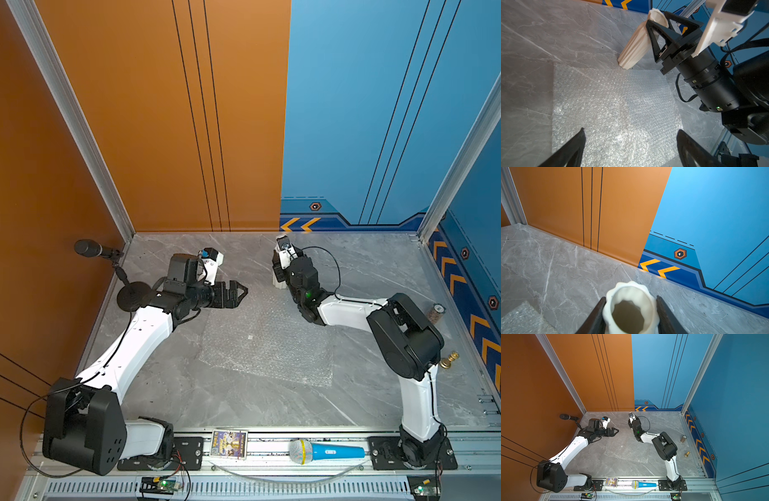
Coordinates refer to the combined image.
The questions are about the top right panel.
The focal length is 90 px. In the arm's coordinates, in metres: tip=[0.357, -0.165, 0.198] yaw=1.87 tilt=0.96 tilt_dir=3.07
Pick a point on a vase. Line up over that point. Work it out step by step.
Vase: pixel (635, 47)
Going straight down, the gripper lands at: (601, 129)
Gap right in the image ≈ 0.051 m
Gap up in the image ≈ 0.196 m
Image right, in the arm's axes = (cos(yaw), sin(yaw)) = (cos(1.87), sin(1.87)) = (-0.295, 0.956)
Image up, in the arm's axes = (-sin(yaw), cos(yaw)) = (-0.956, -0.295)
Move = gap right * image right + gap up * image up = 0.051 * (-0.295, 0.956) + 0.196 * (-0.956, -0.295) = (-0.202, -0.009) m
Goal = tip + move = (0.357, -0.165) + (-0.202, -0.009) = (0.155, -0.174) m
Distance to move = sqrt((-0.202)^2 + (-0.009)^2) = 0.202 m
Lined up before the move (within 0.02 m)? 0.202 >= 0.02, so no
